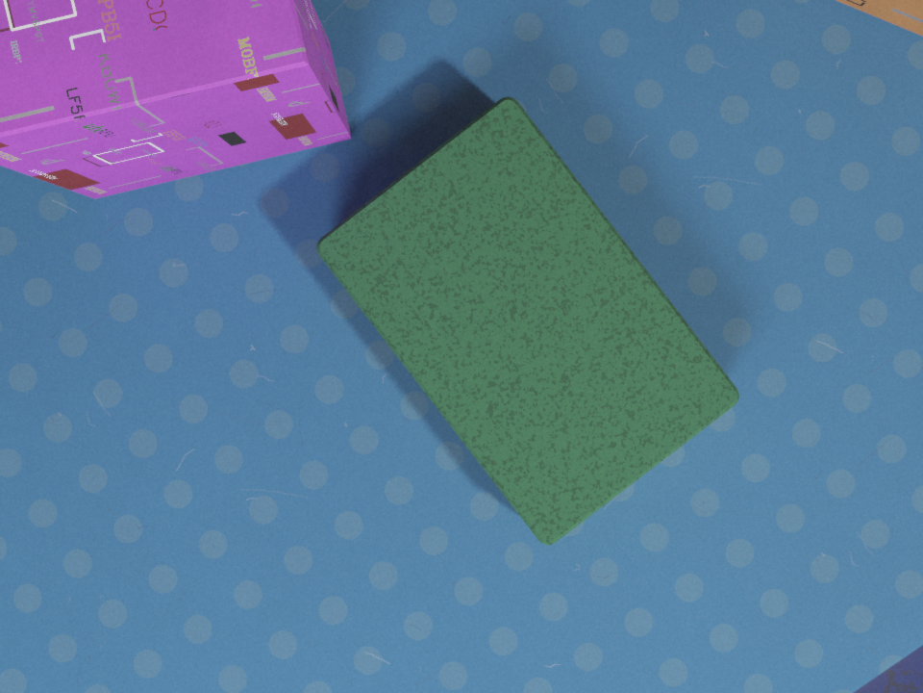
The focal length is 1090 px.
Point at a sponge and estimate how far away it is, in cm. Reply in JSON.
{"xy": [528, 320], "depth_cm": 29.6}
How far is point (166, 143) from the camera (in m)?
0.27
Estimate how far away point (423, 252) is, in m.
0.29
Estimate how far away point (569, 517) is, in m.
0.30
